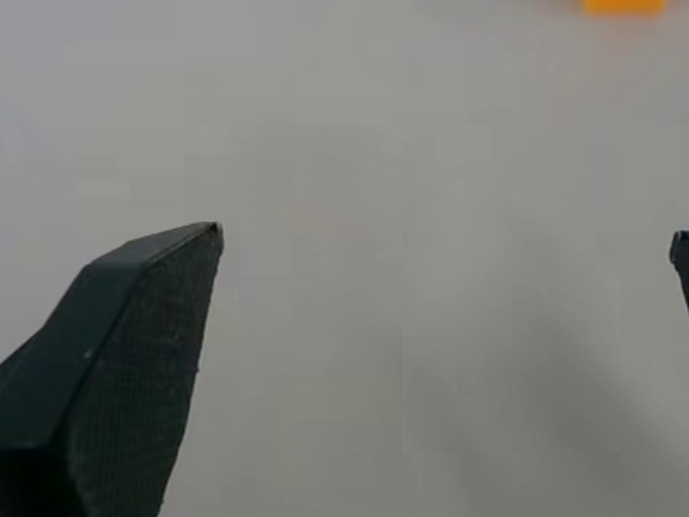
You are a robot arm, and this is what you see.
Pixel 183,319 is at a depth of 3.5 in.
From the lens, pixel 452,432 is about 4.7 in away.
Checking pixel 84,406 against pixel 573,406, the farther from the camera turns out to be pixel 573,406.
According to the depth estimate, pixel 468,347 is 5.3 in from the camera.
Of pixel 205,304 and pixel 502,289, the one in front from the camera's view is pixel 205,304.
